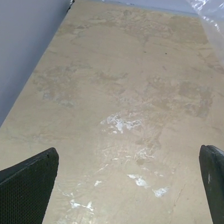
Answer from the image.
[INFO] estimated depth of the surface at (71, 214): 0.391 m.
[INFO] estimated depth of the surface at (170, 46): 0.547 m.
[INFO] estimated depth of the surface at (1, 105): 0.513 m.
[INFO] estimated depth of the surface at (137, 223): 0.371 m.
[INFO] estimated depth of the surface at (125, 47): 0.558 m.
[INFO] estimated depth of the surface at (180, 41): 0.550 m.
